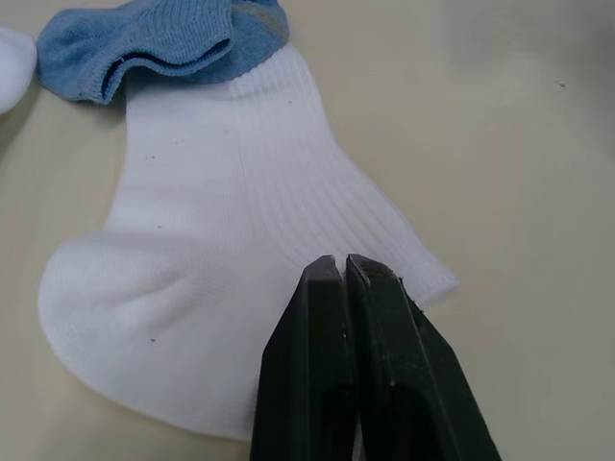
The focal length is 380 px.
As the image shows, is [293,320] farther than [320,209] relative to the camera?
No

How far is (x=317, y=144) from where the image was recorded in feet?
0.444

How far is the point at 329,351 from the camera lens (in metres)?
0.060

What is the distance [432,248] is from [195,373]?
71mm

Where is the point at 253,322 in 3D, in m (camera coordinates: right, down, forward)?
(-0.013, 0.022, 0.090)

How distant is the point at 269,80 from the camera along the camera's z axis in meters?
0.163

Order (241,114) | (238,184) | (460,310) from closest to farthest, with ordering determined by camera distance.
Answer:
(460,310), (238,184), (241,114)

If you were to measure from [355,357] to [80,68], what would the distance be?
0.175 meters

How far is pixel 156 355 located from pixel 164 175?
0.064 meters

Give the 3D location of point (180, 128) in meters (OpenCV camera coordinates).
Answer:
(-0.048, -0.039, 0.143)

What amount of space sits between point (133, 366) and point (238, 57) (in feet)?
0.445

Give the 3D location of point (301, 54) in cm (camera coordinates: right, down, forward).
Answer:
(-0.3, -8.8, 19.0)

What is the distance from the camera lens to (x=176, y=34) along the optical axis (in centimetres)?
16.1

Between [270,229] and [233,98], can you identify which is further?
[233,98]

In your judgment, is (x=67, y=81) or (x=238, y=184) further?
(x=67, y=81)

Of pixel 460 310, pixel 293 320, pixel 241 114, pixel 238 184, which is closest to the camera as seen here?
pixel 293 320

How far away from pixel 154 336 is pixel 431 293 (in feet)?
0.227

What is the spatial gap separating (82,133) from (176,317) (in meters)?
0.110

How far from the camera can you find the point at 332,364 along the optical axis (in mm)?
58

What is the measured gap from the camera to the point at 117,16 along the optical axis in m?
0.182

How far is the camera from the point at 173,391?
80 mm

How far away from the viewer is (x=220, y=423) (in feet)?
0.254

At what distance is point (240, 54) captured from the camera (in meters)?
0.167
